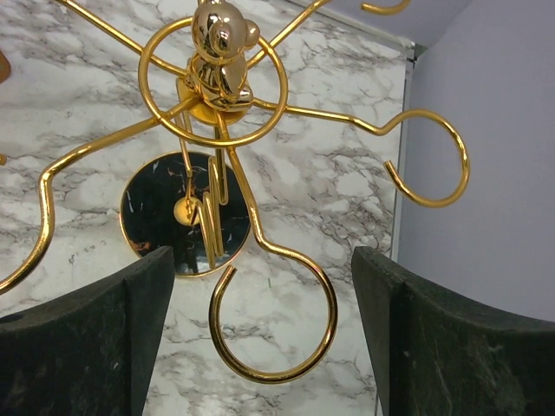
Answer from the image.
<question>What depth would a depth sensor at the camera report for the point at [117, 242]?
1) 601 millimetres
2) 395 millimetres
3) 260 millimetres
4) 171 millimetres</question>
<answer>2</answer>
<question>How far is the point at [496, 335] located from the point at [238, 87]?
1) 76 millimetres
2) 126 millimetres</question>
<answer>2</answer>
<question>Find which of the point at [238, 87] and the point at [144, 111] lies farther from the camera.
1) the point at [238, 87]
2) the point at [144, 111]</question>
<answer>2</answer>
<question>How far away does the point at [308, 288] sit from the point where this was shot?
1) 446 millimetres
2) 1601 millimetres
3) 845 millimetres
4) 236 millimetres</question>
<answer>1</answer>
